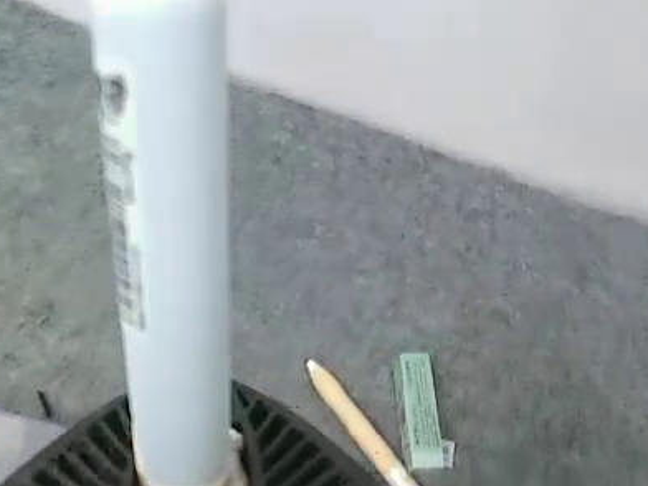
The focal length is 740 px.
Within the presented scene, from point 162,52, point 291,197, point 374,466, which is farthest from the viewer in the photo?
point 291,197

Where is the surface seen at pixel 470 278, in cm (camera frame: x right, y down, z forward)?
(8.2, 2.0, 43.0)

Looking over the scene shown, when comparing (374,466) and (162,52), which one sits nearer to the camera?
(162,52)

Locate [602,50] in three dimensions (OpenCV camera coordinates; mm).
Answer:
(138, -96, 393)

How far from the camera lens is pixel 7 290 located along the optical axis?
0.380m

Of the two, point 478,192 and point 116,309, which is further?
point 478,192

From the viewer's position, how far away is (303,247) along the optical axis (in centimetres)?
42.2

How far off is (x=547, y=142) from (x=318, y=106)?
0.137 meters

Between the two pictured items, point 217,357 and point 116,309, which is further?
point 116,309

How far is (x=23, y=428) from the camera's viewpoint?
0.346 m

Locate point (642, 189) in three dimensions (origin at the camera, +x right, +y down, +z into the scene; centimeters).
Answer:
(18.3, -3.1, 45.3)

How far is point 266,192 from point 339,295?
0.076 meters

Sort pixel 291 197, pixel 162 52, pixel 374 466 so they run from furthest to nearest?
pixel 291 197
pixel 374 466
pixel 162 52

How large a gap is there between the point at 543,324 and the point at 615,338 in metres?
0.040

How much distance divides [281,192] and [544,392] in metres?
0.181

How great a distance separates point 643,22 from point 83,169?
301mm

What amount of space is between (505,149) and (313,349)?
0.172 metres

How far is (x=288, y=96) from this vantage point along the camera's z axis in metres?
0.474

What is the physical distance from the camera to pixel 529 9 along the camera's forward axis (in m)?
0.386

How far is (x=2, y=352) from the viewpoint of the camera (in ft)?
1.191

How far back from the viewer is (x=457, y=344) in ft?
1.337

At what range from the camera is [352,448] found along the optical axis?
1.204 feet

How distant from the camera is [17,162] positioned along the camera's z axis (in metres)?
0.420
